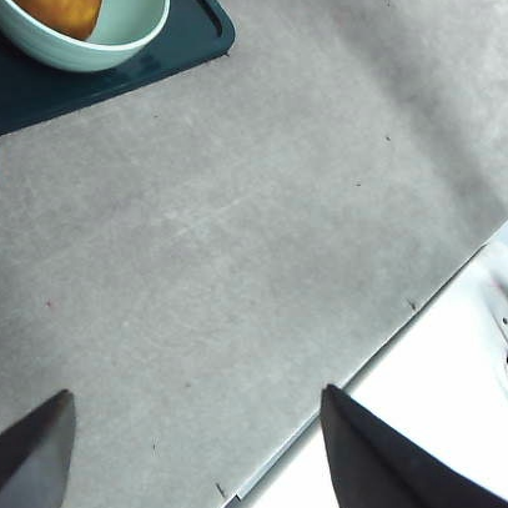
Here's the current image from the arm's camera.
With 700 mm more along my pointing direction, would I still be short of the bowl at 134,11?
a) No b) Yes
a
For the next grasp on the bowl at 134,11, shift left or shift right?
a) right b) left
b
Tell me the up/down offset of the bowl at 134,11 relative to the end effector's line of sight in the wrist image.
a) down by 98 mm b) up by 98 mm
b
